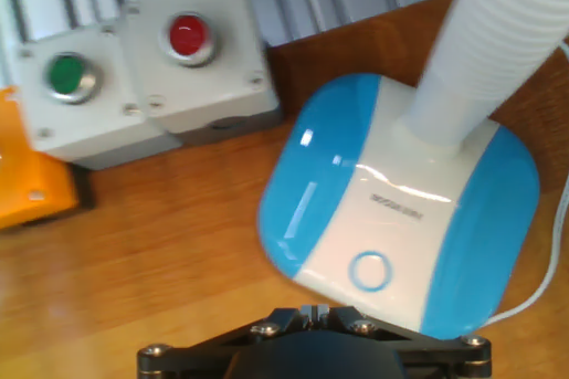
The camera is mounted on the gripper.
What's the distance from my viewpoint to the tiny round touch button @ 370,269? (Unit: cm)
around 35.3 centimetres
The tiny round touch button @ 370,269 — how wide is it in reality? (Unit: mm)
around 30 millimetres
